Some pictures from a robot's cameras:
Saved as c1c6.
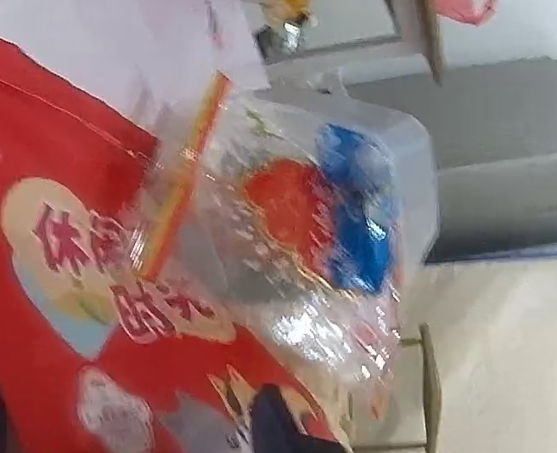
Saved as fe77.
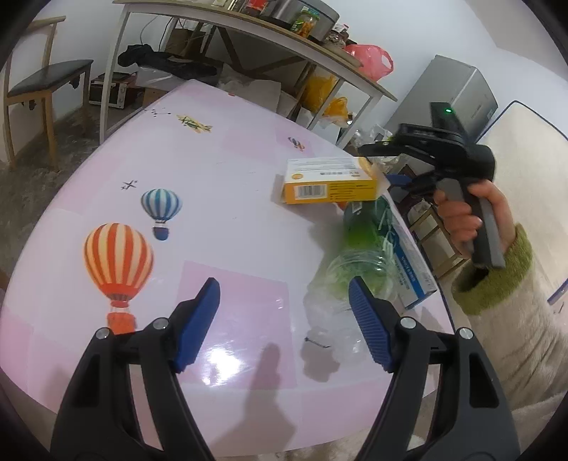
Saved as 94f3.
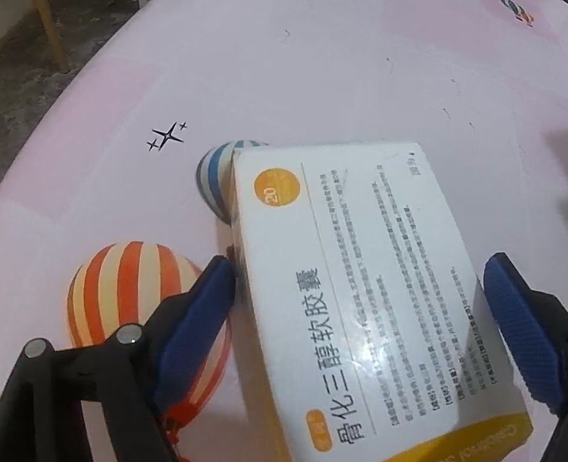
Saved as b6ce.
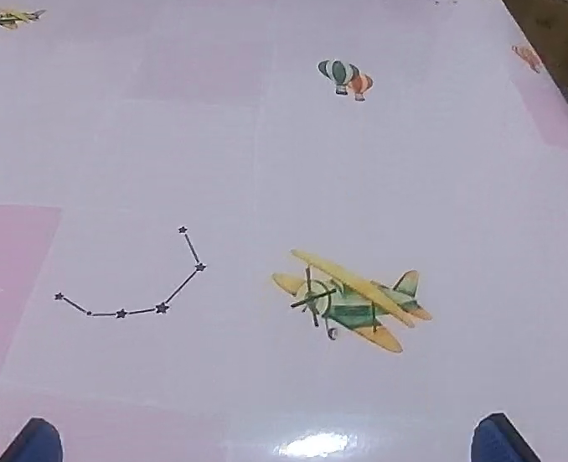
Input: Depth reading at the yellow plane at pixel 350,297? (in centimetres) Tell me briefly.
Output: Roughly 23.0 centimeters.
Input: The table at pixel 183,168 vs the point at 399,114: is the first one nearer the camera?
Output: Yes
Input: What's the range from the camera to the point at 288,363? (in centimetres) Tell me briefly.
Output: Roughly 20.5 centimeters.
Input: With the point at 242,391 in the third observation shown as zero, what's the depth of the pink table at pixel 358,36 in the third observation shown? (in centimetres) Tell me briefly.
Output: Close to 9.2 centimeters.
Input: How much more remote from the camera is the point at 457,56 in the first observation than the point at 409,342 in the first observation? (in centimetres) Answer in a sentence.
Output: The point at 457,56 in the first observation is farther by 54.8 centimeters.
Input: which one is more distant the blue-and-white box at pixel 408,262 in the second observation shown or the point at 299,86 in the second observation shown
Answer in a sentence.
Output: The point at 299,86 in the second observation shown is the more distant one.
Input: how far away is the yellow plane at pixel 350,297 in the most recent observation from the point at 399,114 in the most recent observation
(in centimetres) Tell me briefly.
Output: Roughly 16.0 centimeters.
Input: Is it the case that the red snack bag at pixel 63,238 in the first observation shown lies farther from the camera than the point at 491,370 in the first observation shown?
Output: No
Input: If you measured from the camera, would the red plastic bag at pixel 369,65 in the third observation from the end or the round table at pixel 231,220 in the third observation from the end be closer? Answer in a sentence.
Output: The round table is the nearer one.
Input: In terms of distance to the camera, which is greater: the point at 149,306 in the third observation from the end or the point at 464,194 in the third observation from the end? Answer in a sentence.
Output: The point at 464,194 in the third observation from the end is further.
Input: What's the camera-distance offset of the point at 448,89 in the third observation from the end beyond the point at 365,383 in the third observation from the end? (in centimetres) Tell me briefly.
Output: About 105.4 centimeters further away.
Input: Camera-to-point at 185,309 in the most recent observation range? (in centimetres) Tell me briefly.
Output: Looks like 21.8 centimeters.
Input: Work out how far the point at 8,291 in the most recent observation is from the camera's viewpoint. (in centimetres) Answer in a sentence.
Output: It's roughly 21.4 centimeters from the lens.
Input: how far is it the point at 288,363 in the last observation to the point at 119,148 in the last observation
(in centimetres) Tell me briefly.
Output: roughly 16.5 centimeters
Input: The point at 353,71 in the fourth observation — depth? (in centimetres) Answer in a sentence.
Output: The depth is 37.1 centimeters.
